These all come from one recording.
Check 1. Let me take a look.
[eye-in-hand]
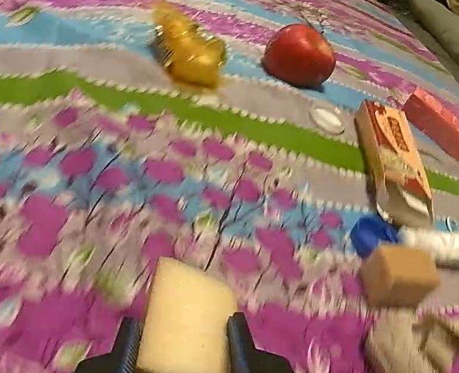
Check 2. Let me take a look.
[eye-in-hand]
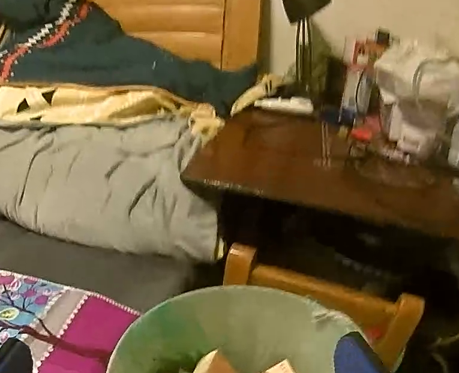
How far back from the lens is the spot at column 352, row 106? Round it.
The depth of the spot at column 352, row 106 is 91 cm.
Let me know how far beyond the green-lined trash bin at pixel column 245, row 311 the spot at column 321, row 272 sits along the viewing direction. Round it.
The additional distance from the camera to the spot at column 321, row 272, beyond the green-lined trash bin at pixel column 245, row 311, is 24 cm.
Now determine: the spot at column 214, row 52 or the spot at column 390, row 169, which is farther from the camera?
When the spot at column 214, row 52 and the spot at column 390, row 169 are compared by camera distance, the farther is the spot at column 214, row 52.
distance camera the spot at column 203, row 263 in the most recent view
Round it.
The distance between the lens and the spot at column 203, row 263 in the most recent view is 53 cm.
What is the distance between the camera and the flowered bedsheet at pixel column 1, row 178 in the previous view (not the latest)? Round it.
The estimated depth of the flowered bedsheet at pixel column 1, row 178 in the previous view (not the latest) from the camera is 19 cm.
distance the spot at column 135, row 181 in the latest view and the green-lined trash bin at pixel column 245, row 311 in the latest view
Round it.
A string stretched from the spot at column 135, row 181 in the latest view to the green-lined trash bin at pixel column 245, row 311 in the latest view would measure 25 cm.
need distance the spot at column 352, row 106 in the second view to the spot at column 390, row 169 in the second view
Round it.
As the crow flies, the spot at column 352, row 106 in the second view to the spot at column 390, row 169 in the second view is 33 cm.
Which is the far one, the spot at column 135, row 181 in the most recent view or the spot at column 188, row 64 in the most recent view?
Of the pair the spot at column 135, row 181 in the most recent view and the spot at column 188, row 64 in the most recent view, the one farther out is the spot at column 188, row 64 in the most recent view.
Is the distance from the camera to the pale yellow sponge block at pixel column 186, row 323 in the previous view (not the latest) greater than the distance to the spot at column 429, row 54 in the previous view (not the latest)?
no
